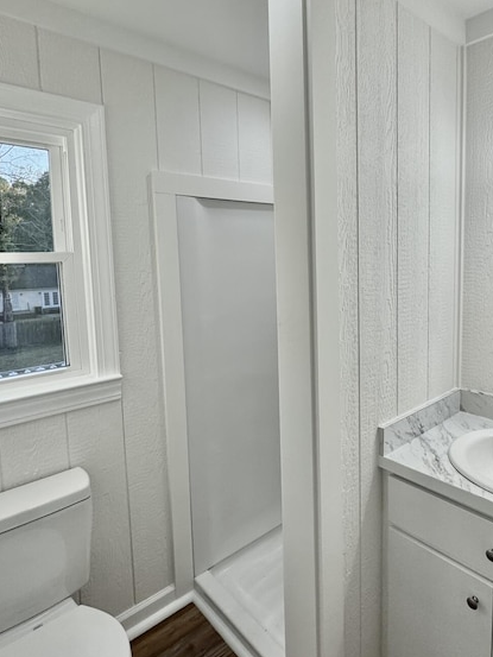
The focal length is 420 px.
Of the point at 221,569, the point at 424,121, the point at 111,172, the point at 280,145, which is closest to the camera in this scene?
the point at 280,145

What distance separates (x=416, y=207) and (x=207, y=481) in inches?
62.7

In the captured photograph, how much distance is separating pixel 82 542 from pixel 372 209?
4.98 ft

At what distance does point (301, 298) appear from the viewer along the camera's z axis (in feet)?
3.66

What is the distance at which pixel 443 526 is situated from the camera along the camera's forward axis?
1.22m

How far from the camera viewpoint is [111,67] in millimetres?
1621

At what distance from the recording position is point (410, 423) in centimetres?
143

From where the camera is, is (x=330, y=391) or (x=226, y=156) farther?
(x=226, y=156)

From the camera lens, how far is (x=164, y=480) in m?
1.97

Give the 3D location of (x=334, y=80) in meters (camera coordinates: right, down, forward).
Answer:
(0.24, -0.67, 1.05)

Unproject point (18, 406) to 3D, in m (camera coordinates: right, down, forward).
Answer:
(-0.76, 0.26, 1.57)

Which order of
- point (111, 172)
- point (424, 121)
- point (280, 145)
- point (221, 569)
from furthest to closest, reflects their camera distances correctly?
point (221, 569) > point (111, 172) > point (424, 121) > point (280, 145)

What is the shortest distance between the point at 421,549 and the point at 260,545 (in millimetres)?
1239

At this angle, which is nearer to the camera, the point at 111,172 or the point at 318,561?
the point at 318,561

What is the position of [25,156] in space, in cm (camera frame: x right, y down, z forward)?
(-79, -64, 160)

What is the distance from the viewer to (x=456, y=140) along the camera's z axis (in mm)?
1504

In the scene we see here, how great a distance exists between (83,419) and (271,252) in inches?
46.6

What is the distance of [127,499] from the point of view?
1863mm

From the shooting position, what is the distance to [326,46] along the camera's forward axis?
1011 millimetres

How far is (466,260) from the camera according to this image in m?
1.60

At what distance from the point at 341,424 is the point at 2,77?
5.18 feet

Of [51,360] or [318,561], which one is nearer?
[318,561]

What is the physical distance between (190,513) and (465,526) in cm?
129
